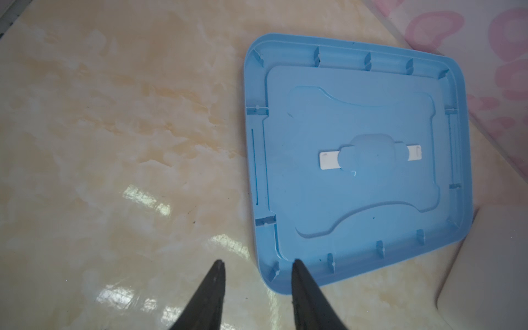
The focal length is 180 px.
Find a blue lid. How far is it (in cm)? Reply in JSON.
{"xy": [358, 129], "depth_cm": 22.8}
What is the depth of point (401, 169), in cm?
24.7
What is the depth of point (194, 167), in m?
0.176
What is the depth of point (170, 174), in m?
0.170
